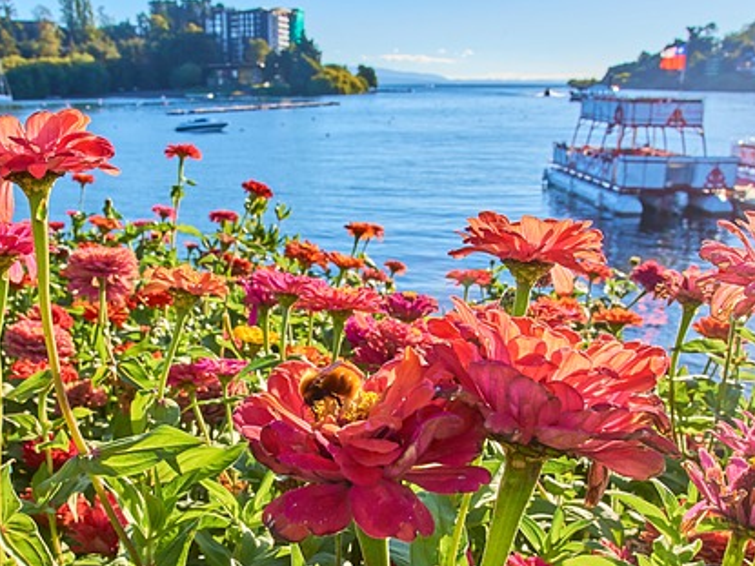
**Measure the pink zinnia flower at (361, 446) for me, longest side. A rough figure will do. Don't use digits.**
nine centimetres

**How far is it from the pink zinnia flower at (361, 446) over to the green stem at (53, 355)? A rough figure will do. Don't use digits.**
twenty-five centimetres

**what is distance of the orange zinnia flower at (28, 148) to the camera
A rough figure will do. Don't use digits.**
fifty-seven centimetres

